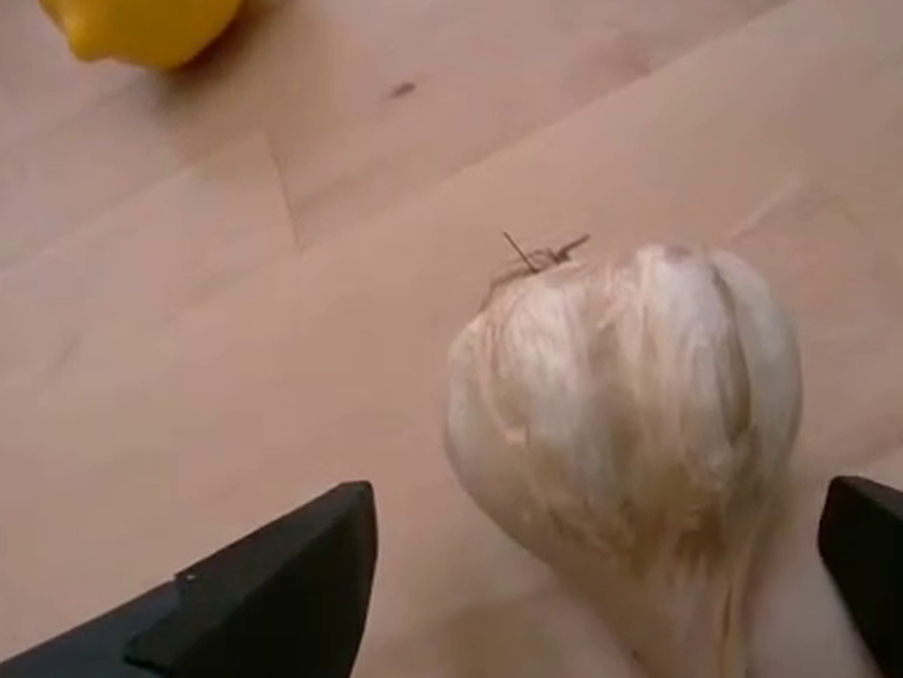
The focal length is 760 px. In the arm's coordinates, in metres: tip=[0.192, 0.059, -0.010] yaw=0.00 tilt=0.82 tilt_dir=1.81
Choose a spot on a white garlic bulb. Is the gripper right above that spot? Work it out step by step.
White garlic bulb: pixel (623, 414)
Spot straight below the gripper: (597, 518)
Error right in the picture ≈ 0.008 m
Error up in the picture ≈ 0.003 m
Picture right, in the arm's axes = (cos(yaw), sin(yaw)) = (cos(0.00), sin(0.00)) = (1.000, 0.000)
Picture up, in the arm's axes = (-sin(yaw), cos(yaw)) = (0.000, 1.000)
Move = error right × picture right + error up × picture up = 0.008 × (1.000, 0.000) + 0.003 × (0.000, 1.000) = (0.008, 0.003) m
New position = tip + move = (0.192, 0.059) + (0.008, 0.003) = (0.200, 0.062) m
Distance to move = √(0.008² + 0.003²) = 0.009 m
Lined up (within 0.02 m)? 0.009 < 0.02, so yes
